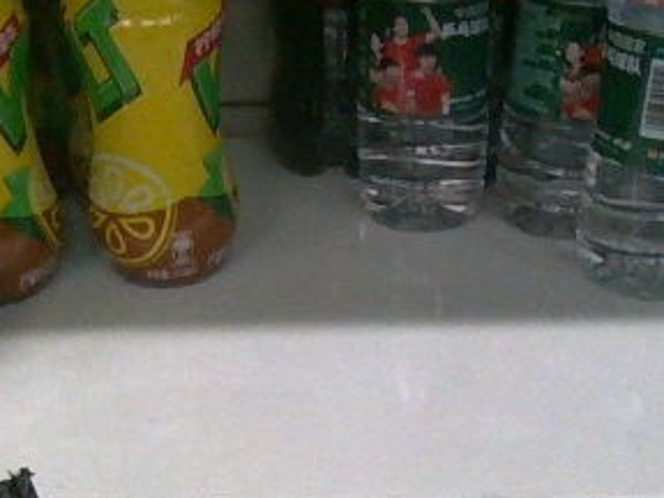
the spot at (250,296) depth estimate: 41cm.
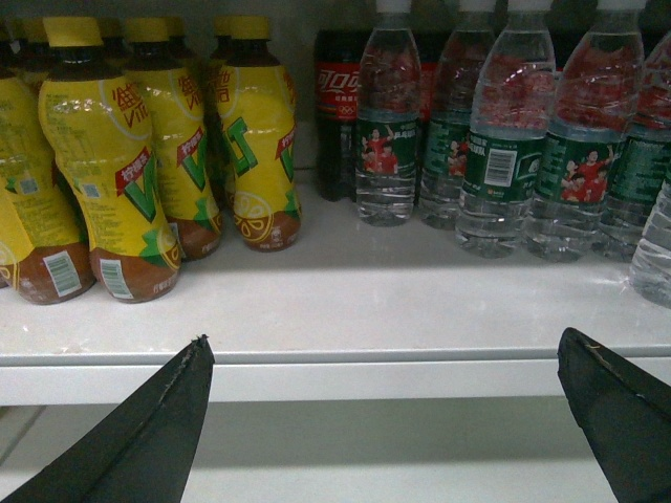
the spot at (618,144) depth estimate: 34cm.
